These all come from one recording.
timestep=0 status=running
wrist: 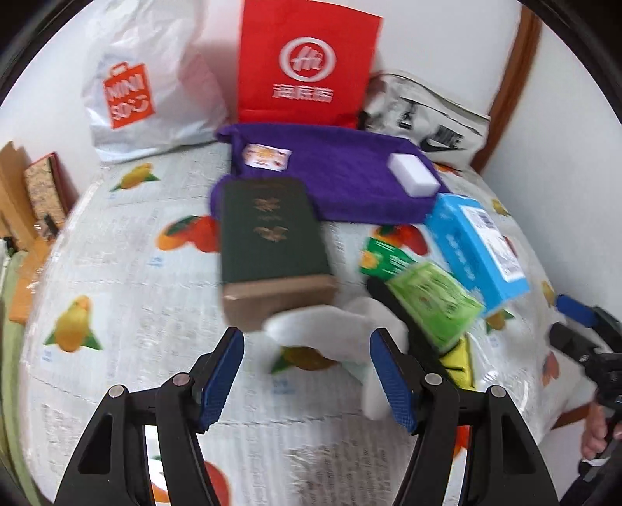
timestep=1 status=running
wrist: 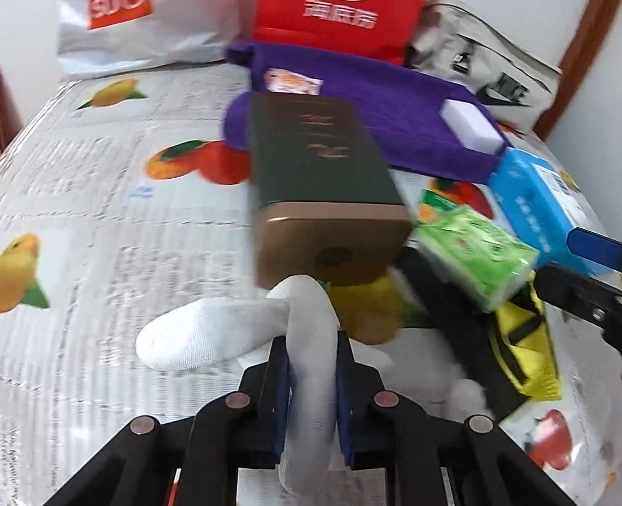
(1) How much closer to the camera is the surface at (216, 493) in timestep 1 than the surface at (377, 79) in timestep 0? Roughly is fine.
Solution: 30 centimeters
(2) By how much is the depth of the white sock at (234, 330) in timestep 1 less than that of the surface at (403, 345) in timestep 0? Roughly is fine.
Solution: 5 centimeters
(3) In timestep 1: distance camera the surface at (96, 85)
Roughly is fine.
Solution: roughly 27 centimeters
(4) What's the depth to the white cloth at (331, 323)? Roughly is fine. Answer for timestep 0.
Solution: roughly 14 centimeters
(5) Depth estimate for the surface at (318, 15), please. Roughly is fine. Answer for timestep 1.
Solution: roughly 33 centimeters
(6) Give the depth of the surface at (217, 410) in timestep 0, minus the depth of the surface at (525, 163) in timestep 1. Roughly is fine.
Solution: -18 centimeters
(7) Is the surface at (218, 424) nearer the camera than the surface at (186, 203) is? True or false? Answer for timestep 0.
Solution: true
